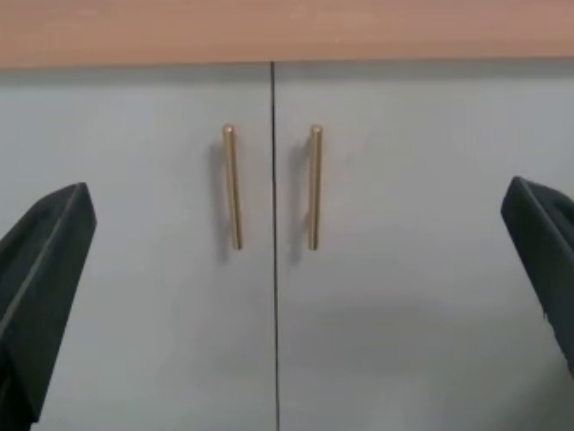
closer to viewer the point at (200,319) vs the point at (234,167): the point at (234,167)
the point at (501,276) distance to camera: 65.0 centimeters
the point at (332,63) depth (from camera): 48.4 centimeters
